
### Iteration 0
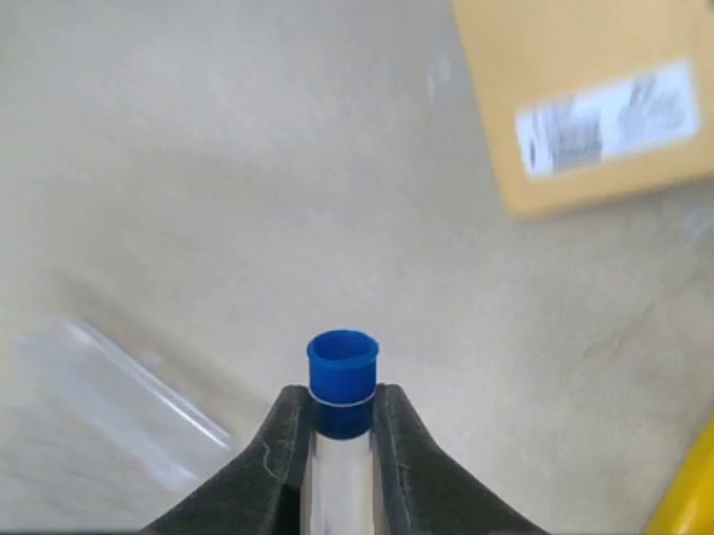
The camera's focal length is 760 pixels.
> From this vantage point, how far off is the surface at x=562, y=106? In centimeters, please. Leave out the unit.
22.6

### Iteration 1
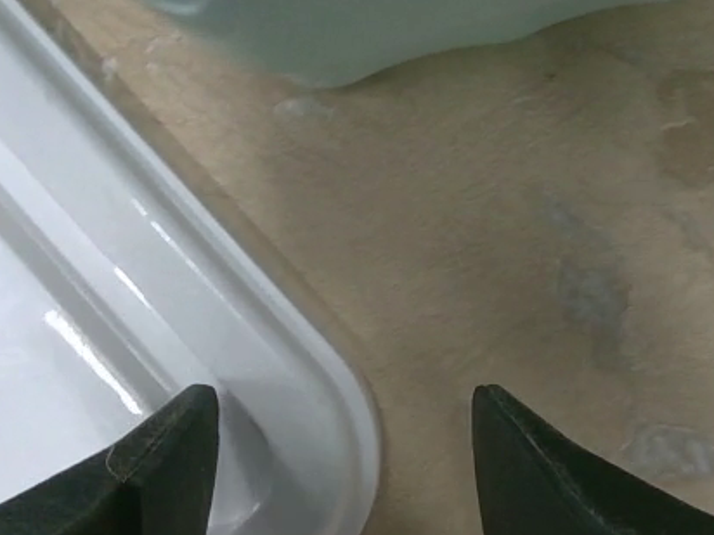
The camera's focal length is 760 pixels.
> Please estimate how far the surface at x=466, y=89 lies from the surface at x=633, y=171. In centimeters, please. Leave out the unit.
3.9
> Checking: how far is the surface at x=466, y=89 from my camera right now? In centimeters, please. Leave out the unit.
16.3

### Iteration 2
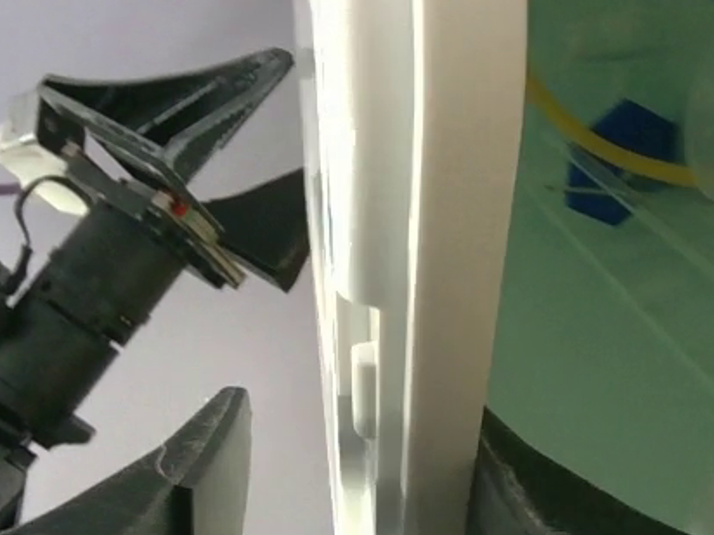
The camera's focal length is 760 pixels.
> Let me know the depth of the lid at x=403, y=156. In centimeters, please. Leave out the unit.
9.6
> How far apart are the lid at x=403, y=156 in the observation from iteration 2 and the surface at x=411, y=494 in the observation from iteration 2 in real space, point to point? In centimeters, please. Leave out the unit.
5.2
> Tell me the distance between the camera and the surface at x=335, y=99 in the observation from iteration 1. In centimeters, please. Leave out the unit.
16.6
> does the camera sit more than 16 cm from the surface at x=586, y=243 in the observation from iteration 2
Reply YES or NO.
YES.
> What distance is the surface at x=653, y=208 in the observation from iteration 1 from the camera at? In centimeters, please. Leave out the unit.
15.9
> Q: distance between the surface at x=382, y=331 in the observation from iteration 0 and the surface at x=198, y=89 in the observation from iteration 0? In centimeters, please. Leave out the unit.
10.4
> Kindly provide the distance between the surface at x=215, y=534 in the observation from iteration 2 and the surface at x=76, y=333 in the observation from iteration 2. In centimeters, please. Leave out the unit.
27.5
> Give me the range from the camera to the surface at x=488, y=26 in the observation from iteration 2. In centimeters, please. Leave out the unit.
8.5
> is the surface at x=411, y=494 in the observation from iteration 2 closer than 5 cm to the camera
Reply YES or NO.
NO.
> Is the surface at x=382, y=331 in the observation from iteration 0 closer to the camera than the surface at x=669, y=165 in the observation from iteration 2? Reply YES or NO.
YES.
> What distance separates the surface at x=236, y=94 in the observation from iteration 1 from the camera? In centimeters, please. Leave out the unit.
16.8
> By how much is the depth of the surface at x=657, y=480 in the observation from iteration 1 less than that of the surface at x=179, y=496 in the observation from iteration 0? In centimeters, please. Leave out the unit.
12.9
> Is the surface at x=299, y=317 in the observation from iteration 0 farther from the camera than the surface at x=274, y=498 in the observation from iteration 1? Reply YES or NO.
YES.
